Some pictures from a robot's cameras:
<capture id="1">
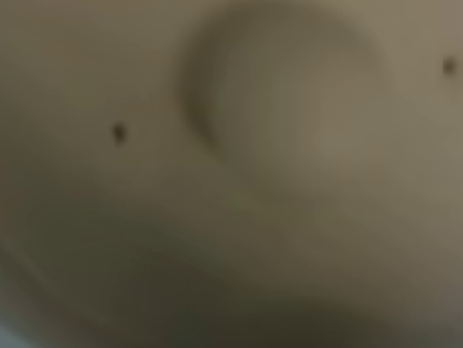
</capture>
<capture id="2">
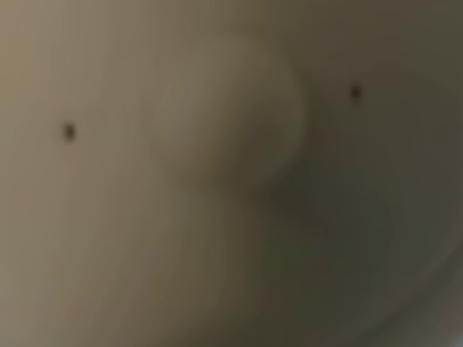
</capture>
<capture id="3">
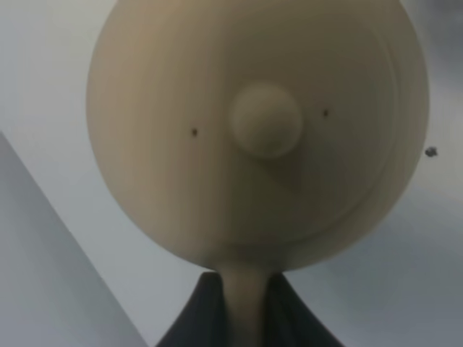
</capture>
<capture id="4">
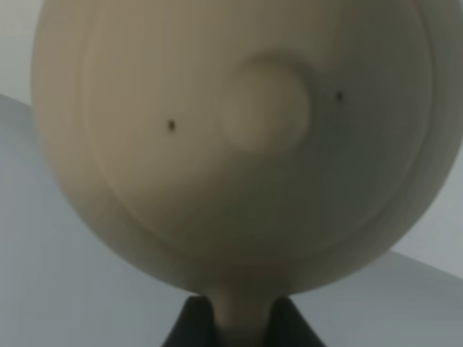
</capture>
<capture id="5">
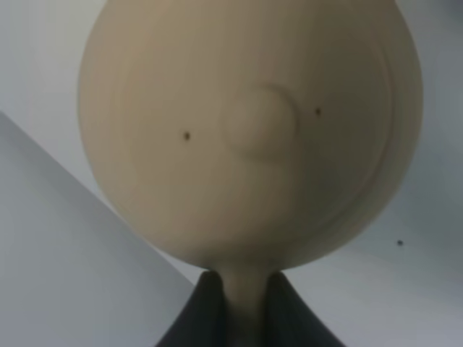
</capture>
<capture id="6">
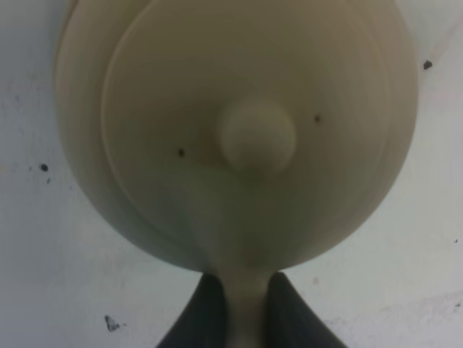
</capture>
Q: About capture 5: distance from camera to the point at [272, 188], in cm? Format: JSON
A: {"value_cm": 10.0}
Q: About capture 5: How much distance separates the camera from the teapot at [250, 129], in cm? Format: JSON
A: {"value_cm": 9.5}
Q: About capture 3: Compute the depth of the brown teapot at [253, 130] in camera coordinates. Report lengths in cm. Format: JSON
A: {"value_cm": 9.4}
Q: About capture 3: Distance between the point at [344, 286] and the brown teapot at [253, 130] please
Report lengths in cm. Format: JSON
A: {"value_cm": 13.2}
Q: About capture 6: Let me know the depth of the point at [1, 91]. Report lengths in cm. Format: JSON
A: {"value_cm": 14.3}
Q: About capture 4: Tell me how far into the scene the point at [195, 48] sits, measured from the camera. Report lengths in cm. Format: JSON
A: {"value_cm": 9.7}
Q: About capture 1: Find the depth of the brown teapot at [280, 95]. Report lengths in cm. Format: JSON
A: {"value_cm": 9.5}
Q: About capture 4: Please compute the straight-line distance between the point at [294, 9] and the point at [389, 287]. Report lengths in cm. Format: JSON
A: {"value_cm": 31.8}
